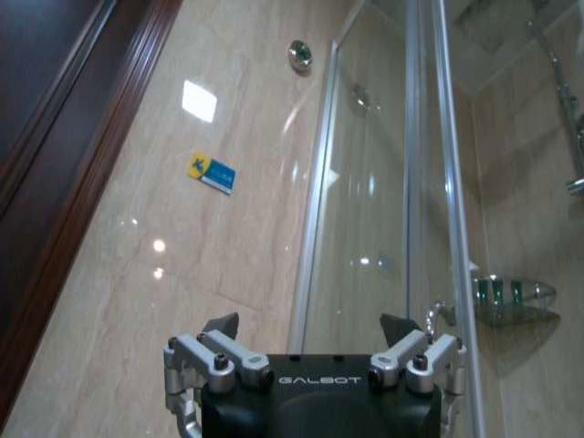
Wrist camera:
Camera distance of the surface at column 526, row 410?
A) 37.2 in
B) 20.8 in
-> A
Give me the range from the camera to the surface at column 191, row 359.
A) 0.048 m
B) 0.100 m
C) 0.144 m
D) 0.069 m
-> C
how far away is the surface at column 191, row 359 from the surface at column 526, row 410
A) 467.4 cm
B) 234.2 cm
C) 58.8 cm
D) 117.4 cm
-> D
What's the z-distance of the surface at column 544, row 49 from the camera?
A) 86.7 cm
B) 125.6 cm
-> B
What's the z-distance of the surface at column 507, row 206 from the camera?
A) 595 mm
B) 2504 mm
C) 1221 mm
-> C
